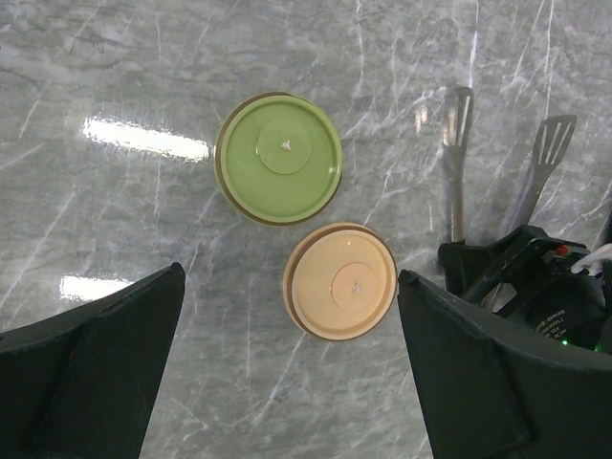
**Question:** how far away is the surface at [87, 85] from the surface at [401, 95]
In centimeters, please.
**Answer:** They're about 26.7 centimeters apart.

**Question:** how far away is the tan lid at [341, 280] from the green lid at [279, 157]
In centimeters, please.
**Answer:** They're about 12.7 centimeters apart.

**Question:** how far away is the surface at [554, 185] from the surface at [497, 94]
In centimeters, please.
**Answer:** They're about 13.3 centimeters apart.

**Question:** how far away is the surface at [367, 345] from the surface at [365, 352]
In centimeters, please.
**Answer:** They're about 0.7 centimeters apart.

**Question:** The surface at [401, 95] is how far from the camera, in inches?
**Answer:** Somewhere near 14.0 inches.

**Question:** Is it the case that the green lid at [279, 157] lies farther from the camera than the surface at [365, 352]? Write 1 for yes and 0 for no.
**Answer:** 0

